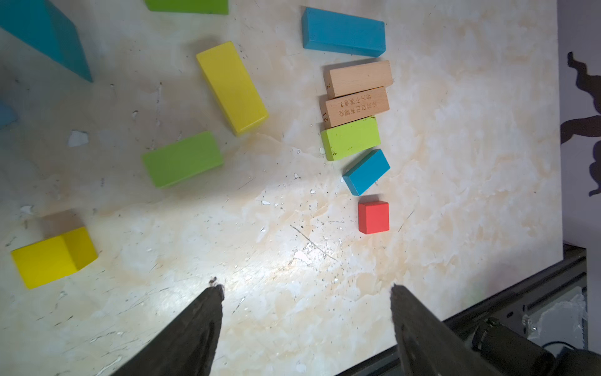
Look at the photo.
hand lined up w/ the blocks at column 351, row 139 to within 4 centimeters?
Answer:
no
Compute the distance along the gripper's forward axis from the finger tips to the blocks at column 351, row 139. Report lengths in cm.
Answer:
14.7
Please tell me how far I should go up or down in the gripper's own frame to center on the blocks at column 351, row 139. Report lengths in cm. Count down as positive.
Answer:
-2.6
